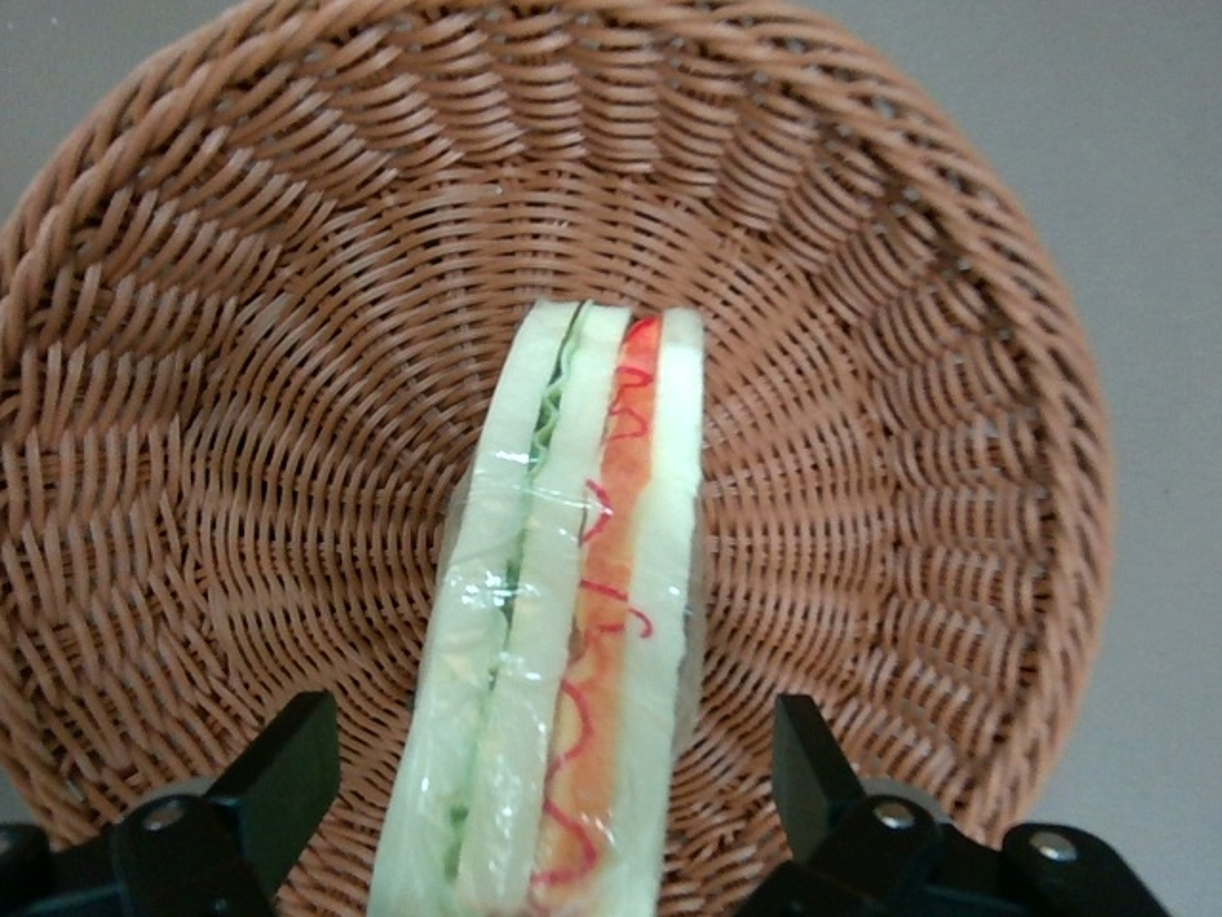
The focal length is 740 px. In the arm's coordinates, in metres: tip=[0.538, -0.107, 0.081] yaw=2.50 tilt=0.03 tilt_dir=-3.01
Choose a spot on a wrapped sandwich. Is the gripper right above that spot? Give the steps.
Wrapped sandwich: pixel (573, 650)
Spot straight below the gripper: (561, 705)
Offset right in the picture ~ 0.004 m
Offset up in the picture ~ 0.020 m
Picture right, in the arm's axes = (cos(yaw), sin(yaw)) = (cos(2.50), sin(2.50)) = (-0.801, 0.598)
Picture up, in the arm's axes = (-sin(yaw), cos(yaw)) = (-0.598, -0.801)
Move = offset right * picture right + offset up * picture up = 0.004 * (-0.801, 0.598) + 0.020 * (-0.598, -0.801) = (-0.015, -0.014) m
New position = tip + move = (0.538, -0.107) + (-0.015, -0.014) = (0.523, -0.121) m
Length of the move = sqrt((-0.015)**2 + (-0.014)**2) = 0.021 m
Lined up (within 0.02 m)? 0.021 >= 0.02, so no
